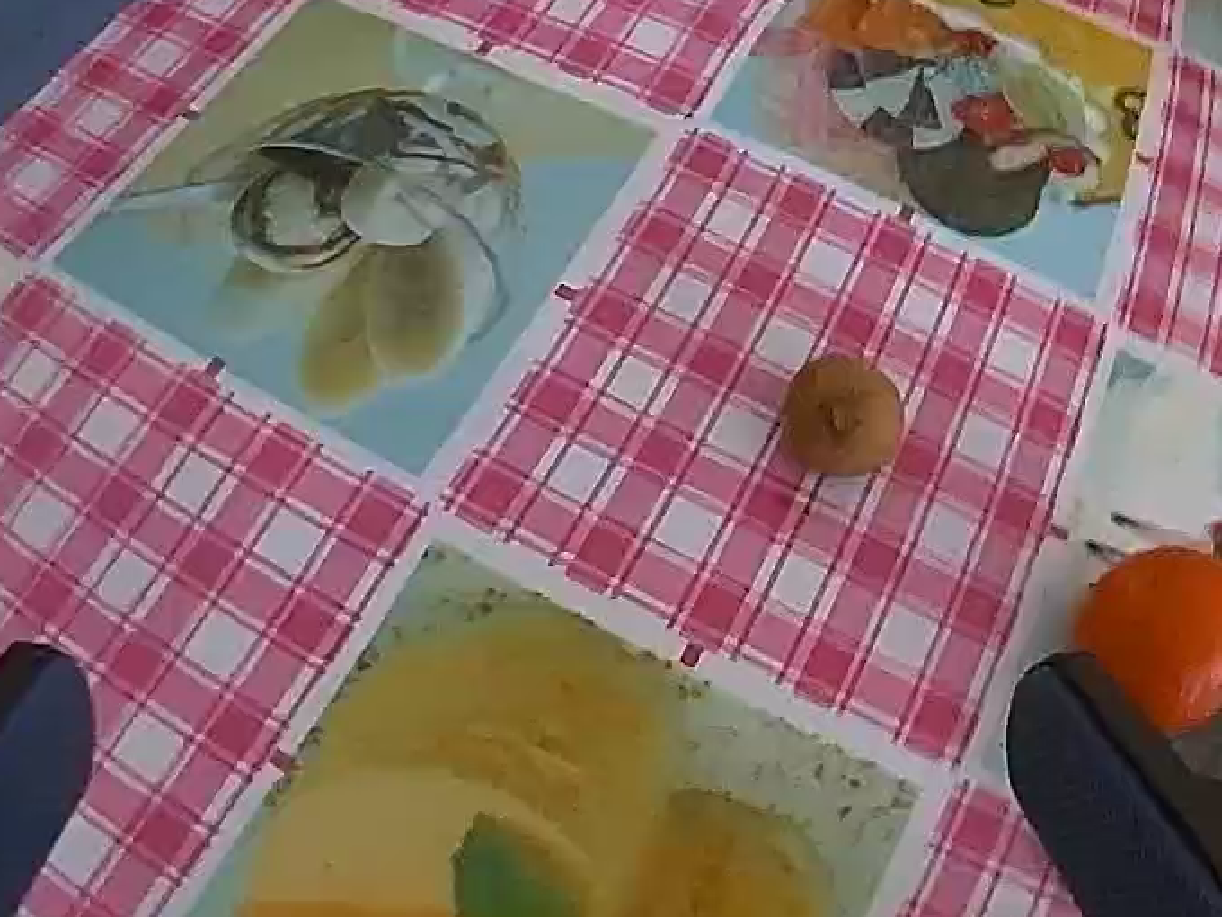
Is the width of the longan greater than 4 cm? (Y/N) N.
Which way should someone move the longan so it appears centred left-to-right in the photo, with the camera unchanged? Left.
